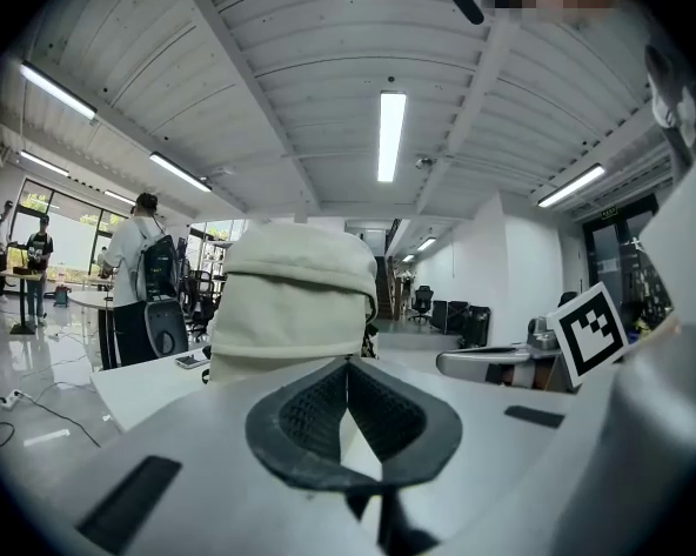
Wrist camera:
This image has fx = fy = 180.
The vector from the surface at (453, 312) to the surface at (432, 118) has a length of 3.40 m.
The straight-line distance between the surface at (382, 189) and the surface at (375, 132) is 1.36 m.
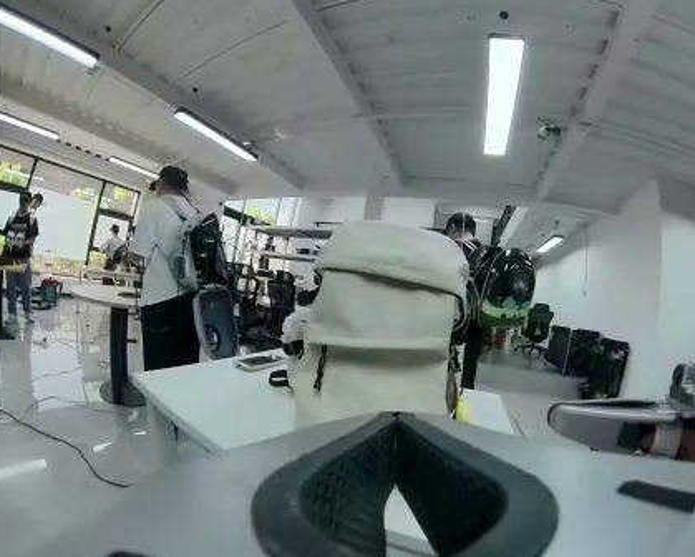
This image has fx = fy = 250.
The vector from the surface at (468, 115) to the surface at (320, 387) has a length of 2.69 m.
The straight-line distance between the surface at (531, 116) and the surface at (451, 103) is 0.79 m.
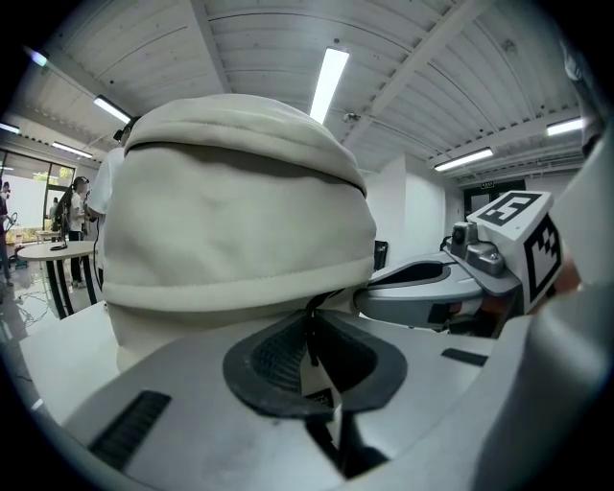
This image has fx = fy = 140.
The vector from the surface at (180, 286) to the surface at (217, 138) has a length of 0.12 m.
The straight-line distance between the surface at (338, 301) and the surface at (315, 151) is 0.14 m.
